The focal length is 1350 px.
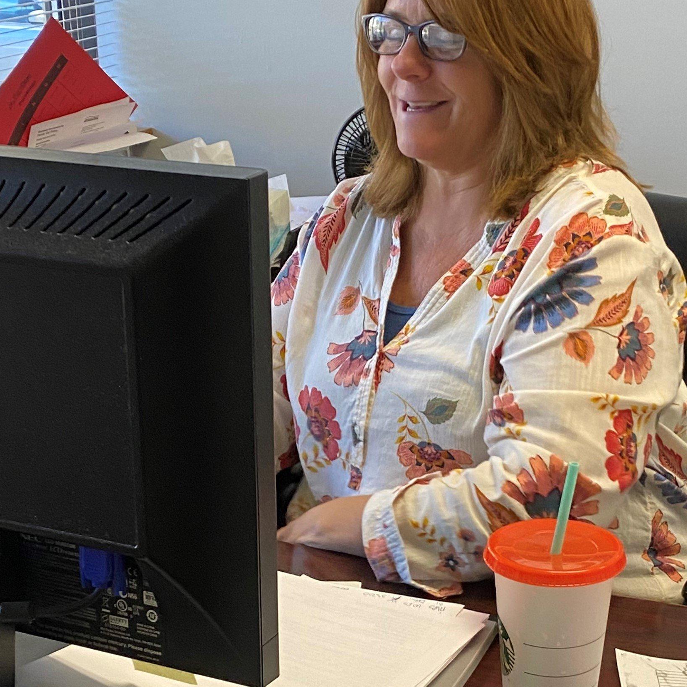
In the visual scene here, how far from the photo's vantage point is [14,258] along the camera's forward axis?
828mm

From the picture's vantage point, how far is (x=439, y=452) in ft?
5.31

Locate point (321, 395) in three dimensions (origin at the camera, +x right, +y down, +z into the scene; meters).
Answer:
(-0.03, 0.07, 1.73)

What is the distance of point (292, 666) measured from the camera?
102 centimetres

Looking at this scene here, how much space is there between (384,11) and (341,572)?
748mm

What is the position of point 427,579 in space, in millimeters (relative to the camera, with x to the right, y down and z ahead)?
(86, 241, 1356)

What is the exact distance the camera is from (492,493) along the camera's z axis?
1407mm

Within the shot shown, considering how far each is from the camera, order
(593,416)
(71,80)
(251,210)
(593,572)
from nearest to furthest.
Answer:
(251,210), (593,572), (593,416), (71,80)

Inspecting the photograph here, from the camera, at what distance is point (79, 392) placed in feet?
2.72

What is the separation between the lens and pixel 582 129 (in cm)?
173

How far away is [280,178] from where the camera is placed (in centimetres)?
282

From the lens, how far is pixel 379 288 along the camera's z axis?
1.75m

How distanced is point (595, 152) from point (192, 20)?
4.77ft

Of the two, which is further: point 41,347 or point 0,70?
point 0,70

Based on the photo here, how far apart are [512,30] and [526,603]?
0.88 meters

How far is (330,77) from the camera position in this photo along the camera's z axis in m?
2.83

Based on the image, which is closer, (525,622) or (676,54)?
(525,622)

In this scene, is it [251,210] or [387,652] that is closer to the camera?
[251,210]

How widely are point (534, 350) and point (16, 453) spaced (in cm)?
75

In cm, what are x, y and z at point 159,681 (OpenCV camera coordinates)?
(-14, 25, 98)

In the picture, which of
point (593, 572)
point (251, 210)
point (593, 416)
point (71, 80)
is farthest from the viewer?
point (71, 80)

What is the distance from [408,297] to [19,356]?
94 centimetres

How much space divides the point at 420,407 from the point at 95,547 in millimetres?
811
